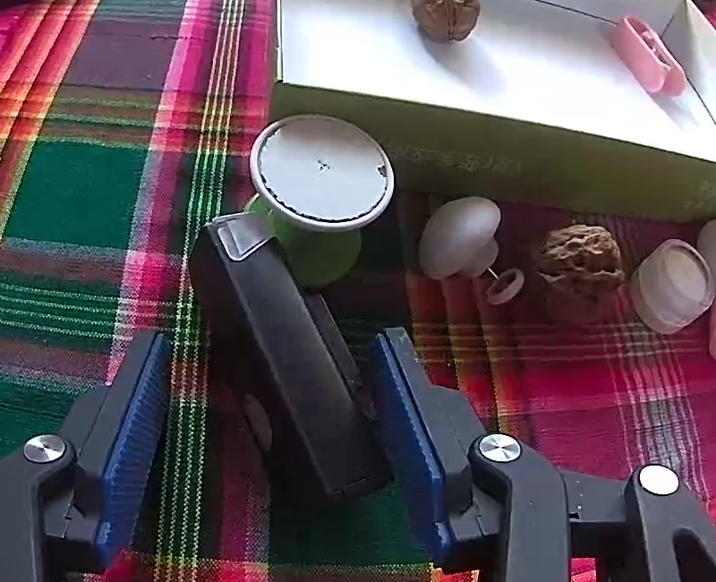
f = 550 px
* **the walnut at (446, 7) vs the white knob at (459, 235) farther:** the walnut
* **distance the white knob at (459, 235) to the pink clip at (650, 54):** 18.1 centimeters
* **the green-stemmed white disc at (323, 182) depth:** 12.2 centimeters
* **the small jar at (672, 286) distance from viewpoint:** 15.4 centimeters
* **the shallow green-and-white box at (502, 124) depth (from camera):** 13.9 centimeters
